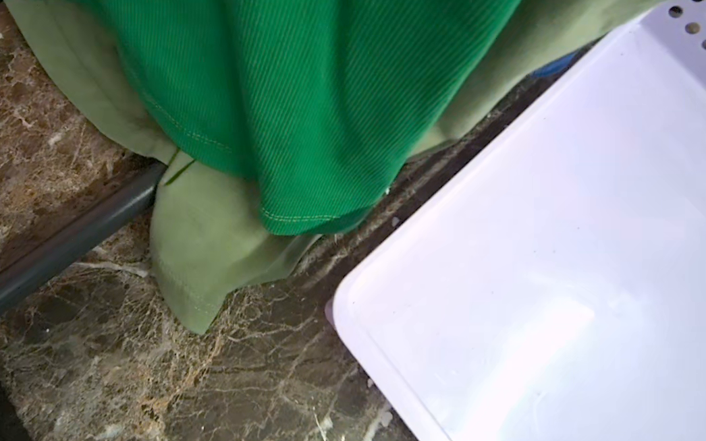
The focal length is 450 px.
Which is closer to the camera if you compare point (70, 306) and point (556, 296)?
point (70, 306)
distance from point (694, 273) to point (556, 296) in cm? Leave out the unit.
9.6
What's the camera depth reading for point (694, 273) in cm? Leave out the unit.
34.5
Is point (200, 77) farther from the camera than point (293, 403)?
nope
